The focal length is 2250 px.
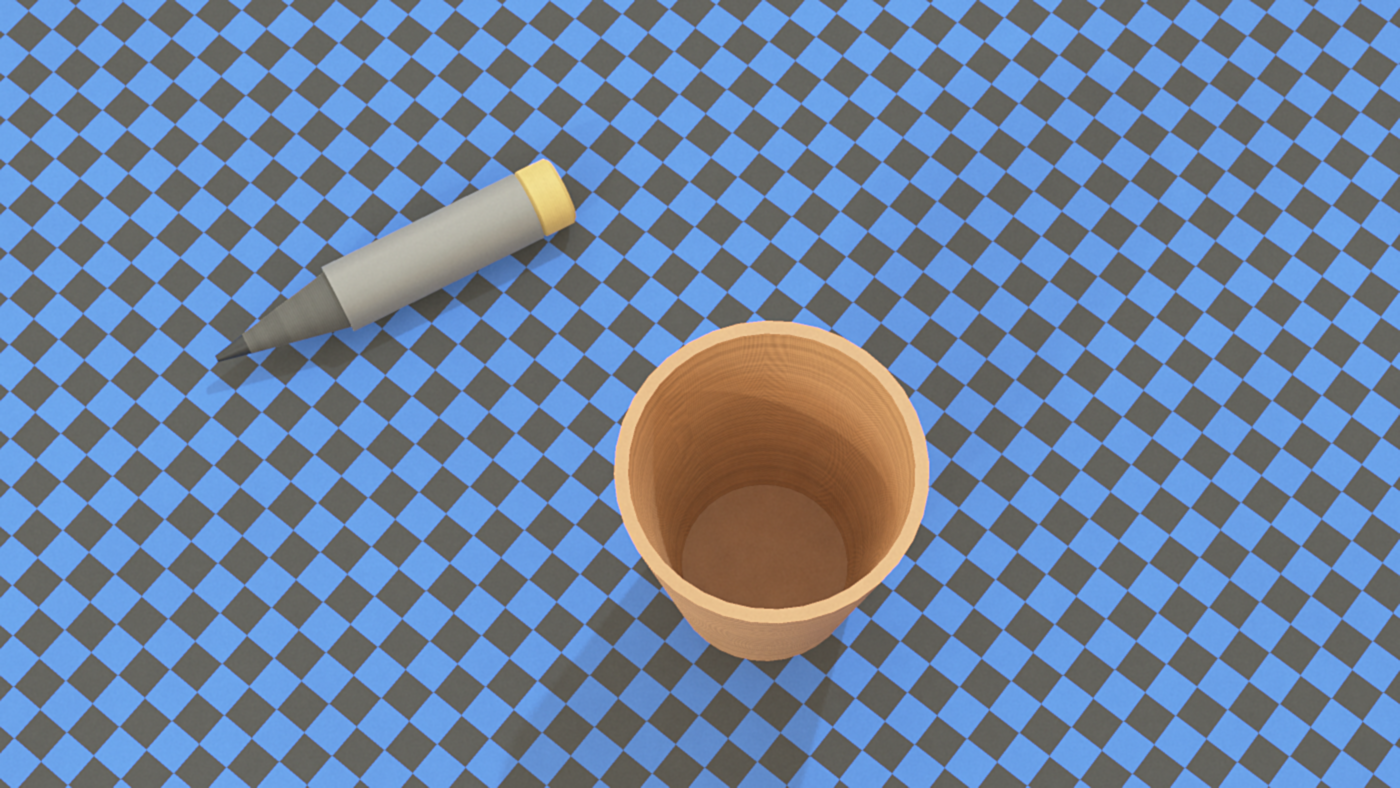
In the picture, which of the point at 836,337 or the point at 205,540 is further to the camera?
the point at 205,540

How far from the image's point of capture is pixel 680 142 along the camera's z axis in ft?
2.009

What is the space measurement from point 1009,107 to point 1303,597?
0.503 ft

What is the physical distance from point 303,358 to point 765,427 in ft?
0.430

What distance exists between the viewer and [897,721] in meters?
0.562

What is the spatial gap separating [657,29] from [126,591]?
0.208m

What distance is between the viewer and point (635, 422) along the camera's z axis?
493mm

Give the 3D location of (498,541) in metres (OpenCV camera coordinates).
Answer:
(-0.052, 0.038, 0.577)

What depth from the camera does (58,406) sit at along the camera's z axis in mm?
590

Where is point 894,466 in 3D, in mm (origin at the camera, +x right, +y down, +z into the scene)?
(44, 16, 509)

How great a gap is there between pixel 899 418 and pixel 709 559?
0.094 metres

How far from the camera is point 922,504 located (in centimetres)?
48.6

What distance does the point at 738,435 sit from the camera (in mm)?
547

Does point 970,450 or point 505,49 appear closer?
point 970,450

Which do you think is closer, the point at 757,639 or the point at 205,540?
the point at 757,639

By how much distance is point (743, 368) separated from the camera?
0.514 metres

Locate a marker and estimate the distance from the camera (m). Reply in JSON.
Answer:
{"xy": [417, 260], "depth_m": 0.583}

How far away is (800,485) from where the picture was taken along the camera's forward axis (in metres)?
0.572
